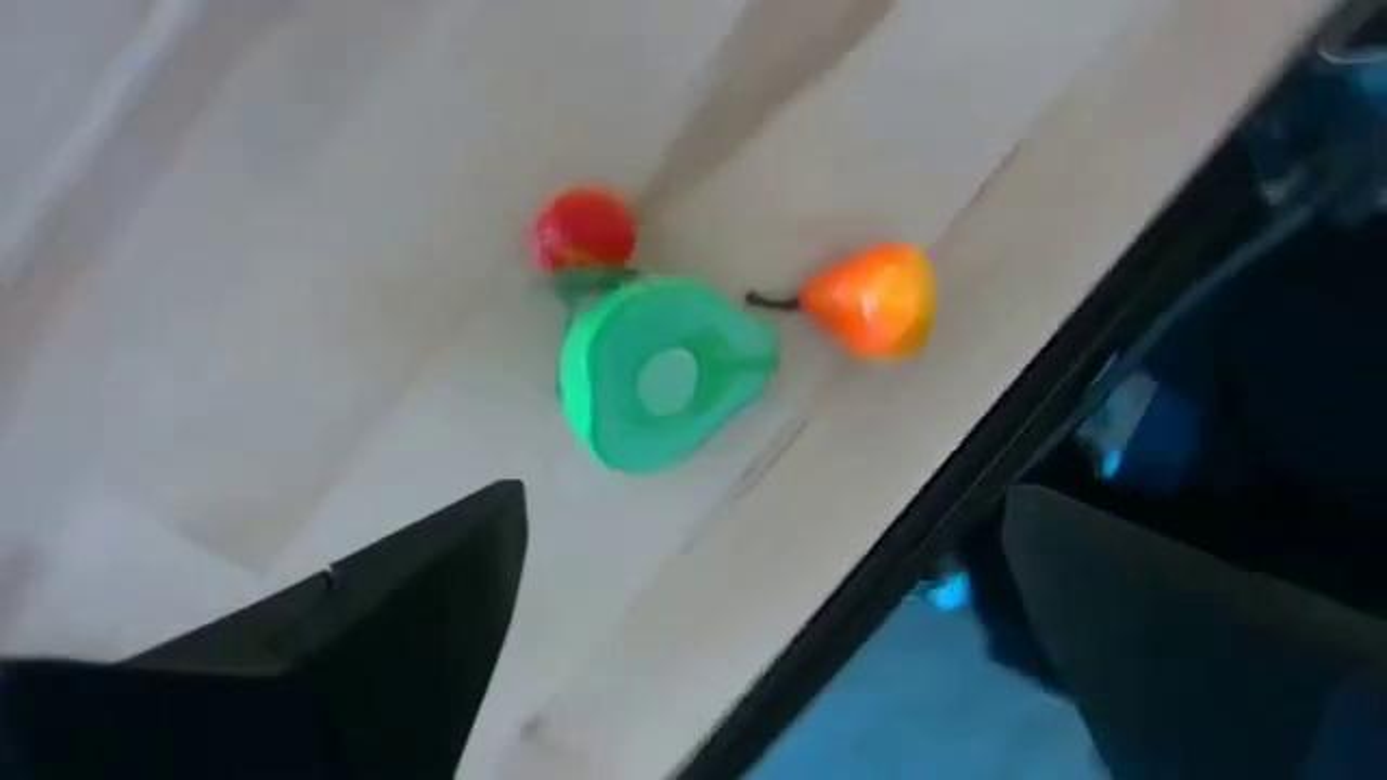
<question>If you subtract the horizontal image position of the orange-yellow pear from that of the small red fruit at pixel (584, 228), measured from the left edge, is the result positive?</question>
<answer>no</answer>
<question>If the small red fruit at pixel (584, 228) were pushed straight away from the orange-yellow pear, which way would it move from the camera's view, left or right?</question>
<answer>left</answer>
